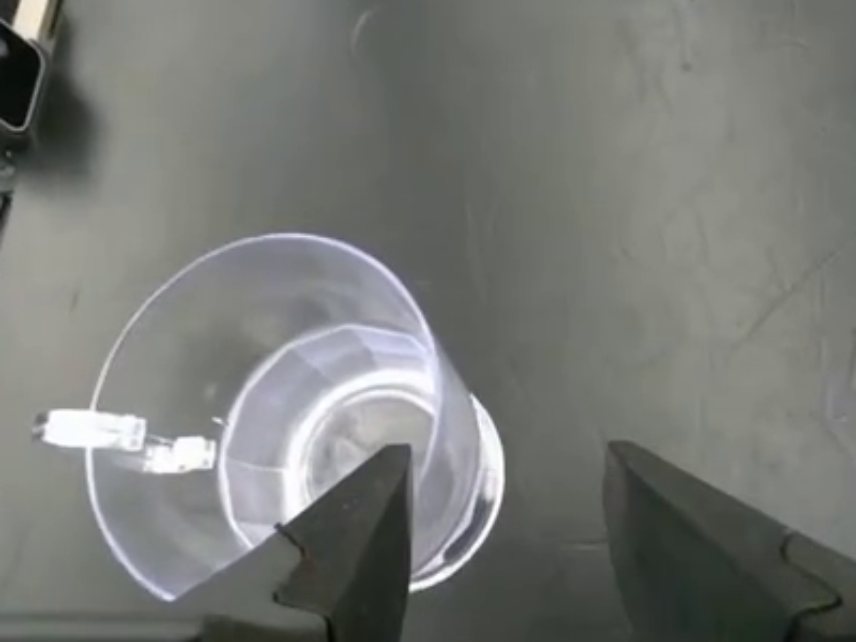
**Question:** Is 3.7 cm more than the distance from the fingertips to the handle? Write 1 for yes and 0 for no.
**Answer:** 0

